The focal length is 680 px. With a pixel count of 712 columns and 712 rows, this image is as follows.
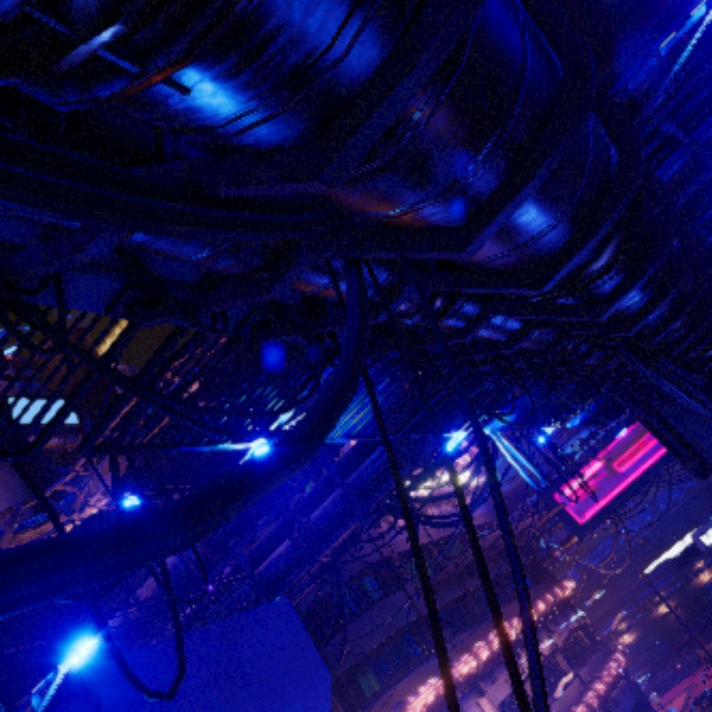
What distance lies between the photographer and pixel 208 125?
273cm

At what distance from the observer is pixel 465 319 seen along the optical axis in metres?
7.73

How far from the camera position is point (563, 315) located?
721cm

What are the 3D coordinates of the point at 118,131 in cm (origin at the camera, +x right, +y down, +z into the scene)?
(-124, -119, 349)

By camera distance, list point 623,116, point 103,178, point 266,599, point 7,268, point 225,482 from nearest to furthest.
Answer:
point 225,482 < point 103,178 < point 7,268 < point 623,116 < point 266,599

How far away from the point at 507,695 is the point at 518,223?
33.6 metres

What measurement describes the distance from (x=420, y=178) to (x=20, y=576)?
272 centimetres

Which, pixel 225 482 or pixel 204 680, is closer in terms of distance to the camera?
pixel 225 482

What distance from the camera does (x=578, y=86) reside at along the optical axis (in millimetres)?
3742

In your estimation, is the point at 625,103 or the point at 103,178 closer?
the point at 103,178

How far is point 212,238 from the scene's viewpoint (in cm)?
273

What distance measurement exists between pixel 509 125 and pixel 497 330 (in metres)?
5.14

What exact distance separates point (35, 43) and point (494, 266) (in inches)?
156

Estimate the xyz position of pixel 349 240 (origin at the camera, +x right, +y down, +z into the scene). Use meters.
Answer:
(-0.04, -0.80, 4.52)

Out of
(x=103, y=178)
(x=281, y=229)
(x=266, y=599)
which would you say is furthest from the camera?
(x=266, y=599)

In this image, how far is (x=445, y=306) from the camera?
705 centimetres

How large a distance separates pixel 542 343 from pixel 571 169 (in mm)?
5831

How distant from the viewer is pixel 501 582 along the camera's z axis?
41.6 meters

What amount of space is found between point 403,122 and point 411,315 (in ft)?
12.8

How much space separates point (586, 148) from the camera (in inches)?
185

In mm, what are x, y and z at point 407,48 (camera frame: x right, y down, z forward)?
(206, -1241, 2601)

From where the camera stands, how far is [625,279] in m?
6.88

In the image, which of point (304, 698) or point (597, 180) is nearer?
point (597, 180)
